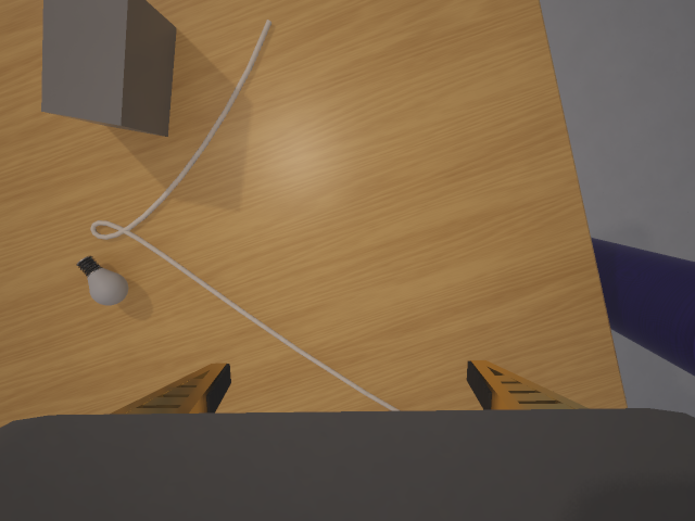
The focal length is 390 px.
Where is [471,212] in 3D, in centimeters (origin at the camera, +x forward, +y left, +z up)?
(29.0, -9.1, 3.5)

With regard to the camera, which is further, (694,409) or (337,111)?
(694,409)

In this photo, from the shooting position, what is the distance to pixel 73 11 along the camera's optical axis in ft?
0.683

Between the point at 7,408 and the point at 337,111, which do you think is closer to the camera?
the point at 337,111

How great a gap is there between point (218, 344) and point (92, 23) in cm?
21.9

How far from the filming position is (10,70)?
0.269 metres

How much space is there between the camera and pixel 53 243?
29.3 cm

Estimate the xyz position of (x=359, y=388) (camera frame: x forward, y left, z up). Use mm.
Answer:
(315, -10, -102)

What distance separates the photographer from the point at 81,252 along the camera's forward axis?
29.5 centimetres

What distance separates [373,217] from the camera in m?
0.290

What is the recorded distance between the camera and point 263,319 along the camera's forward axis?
30.6cm

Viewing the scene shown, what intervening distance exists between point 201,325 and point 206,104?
162mm

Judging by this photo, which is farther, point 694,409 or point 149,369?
point 694,409

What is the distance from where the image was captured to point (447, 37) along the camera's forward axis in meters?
0.266

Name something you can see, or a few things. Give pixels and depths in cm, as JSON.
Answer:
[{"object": "block", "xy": [108, 63], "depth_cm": 21.3}, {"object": "bulb", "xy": [103, 282], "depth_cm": 27.7}]

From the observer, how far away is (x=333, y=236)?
0.961 ft

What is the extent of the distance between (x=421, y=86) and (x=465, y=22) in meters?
0.049

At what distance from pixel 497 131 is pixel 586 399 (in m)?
0.227
